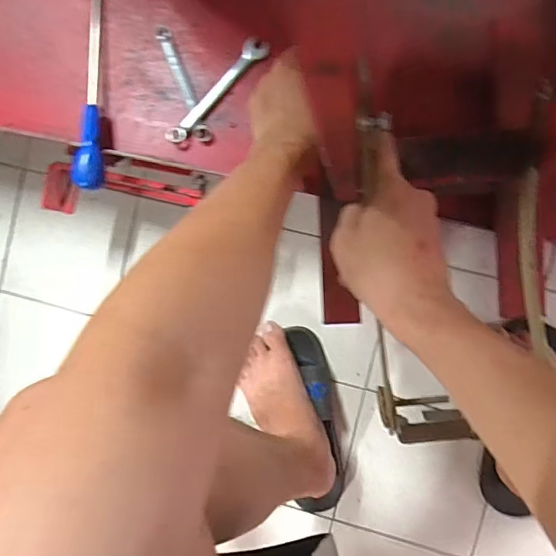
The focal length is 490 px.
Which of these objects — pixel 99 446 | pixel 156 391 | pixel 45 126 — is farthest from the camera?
pixel 45 126

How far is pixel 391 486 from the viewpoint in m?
0.717

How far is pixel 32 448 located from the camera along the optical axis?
6.59 inches

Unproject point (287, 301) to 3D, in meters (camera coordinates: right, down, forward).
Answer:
(0.014, 0.034, 0.717)

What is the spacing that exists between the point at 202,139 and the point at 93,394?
0.412 meters

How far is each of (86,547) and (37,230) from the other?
71.4 centimetres

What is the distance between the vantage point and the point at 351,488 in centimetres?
72.0

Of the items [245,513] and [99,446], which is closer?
[99,446]

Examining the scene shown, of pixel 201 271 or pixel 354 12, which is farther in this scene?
pixel 354 12

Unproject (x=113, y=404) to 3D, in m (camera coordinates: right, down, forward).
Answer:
(-0.061, 0.047, 0.183)

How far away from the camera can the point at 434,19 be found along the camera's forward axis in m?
0.507

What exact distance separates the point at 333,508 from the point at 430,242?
0.542m

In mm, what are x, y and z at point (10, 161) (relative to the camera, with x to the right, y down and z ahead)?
(-410, -178, 752)

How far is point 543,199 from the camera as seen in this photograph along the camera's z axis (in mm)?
461

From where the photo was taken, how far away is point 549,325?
662 mm

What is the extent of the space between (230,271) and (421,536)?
24.60 inches

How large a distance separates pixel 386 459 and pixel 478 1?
59.1cm

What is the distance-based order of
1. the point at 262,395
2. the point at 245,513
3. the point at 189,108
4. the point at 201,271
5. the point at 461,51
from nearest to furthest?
1. the point at 201,271
2. the point at 245,513
3. the point at 461,51
4. the point at 189,108
5. the point at 262,395

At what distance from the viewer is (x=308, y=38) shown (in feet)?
1.732

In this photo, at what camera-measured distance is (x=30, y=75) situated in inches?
23.51

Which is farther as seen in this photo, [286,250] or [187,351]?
[286,250]

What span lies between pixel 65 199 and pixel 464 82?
495 millimetres

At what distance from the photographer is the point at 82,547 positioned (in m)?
0.152
